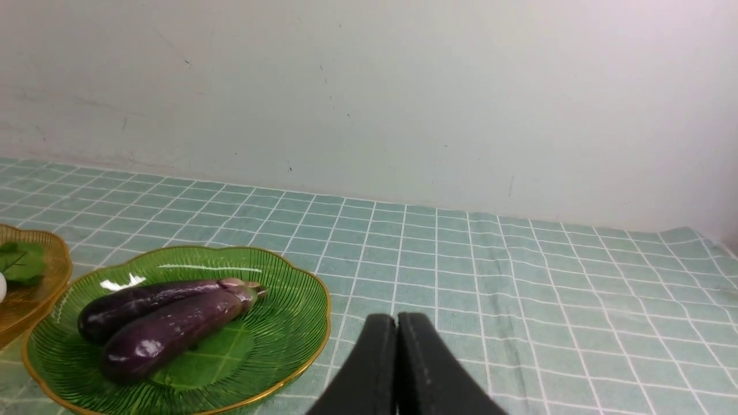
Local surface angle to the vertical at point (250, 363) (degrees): 86
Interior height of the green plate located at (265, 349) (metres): 0.037
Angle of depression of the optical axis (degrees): 25
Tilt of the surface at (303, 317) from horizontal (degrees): 33
